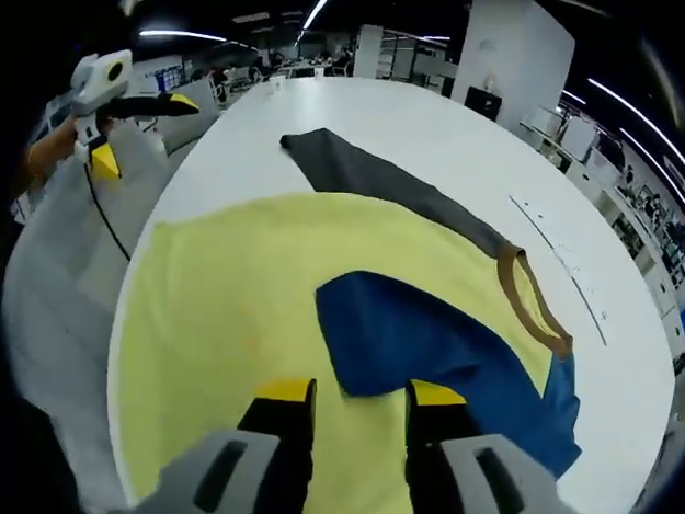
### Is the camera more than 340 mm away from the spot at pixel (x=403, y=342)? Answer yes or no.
No

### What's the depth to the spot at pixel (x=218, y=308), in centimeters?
16.5 cm

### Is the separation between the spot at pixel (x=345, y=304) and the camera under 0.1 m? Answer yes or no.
No

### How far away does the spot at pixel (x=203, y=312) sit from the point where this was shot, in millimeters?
161 mm

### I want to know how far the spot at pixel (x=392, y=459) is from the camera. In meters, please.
0.099 m

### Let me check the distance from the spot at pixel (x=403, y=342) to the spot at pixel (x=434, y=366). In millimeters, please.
28 mm

